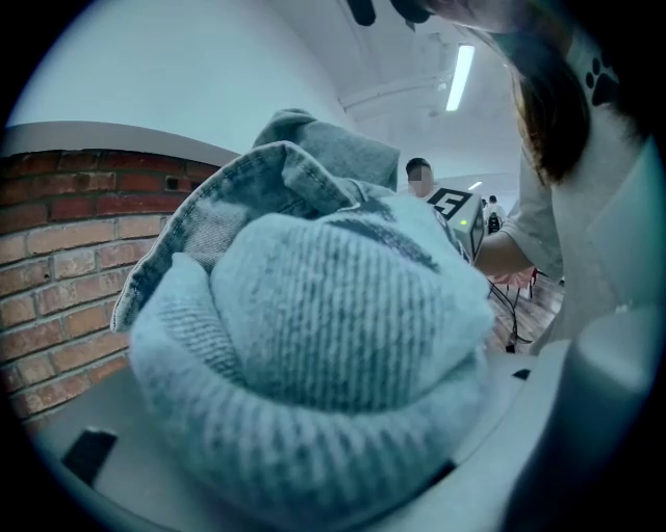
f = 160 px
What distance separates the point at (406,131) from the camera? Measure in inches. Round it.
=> 95 inches.
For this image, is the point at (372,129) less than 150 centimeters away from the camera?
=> Nope.
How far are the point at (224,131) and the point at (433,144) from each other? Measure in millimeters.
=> 3427 millimeters.
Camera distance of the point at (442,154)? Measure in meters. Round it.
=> 2.16 meters.
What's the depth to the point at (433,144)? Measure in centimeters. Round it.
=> 219 centimeters.
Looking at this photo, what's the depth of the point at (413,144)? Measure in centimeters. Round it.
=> 244 centimeters.
